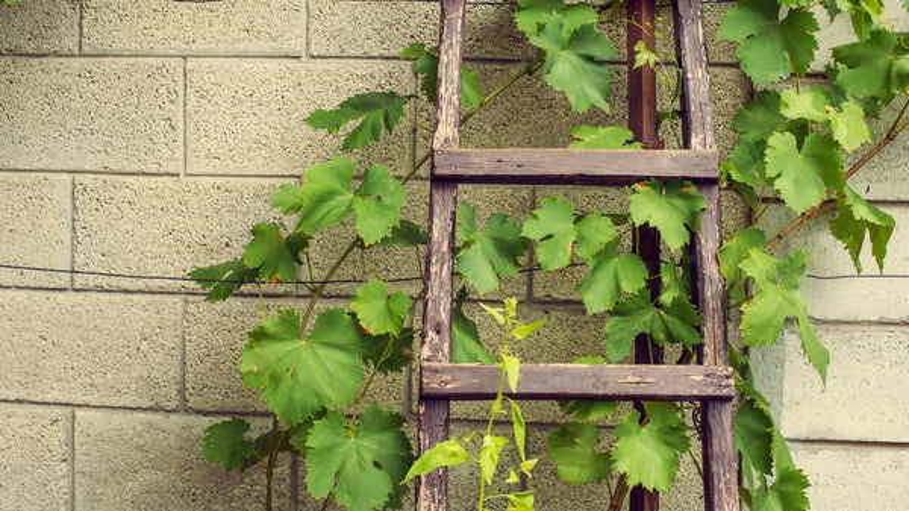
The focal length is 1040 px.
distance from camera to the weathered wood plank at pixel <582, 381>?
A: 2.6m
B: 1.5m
B
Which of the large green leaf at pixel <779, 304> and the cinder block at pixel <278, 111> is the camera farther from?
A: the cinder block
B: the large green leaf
A
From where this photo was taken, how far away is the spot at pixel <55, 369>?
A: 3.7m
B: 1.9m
B
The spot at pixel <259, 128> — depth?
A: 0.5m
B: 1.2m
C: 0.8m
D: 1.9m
D
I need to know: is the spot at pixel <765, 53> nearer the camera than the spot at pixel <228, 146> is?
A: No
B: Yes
B
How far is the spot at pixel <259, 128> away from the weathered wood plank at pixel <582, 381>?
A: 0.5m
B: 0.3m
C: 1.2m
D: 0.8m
D
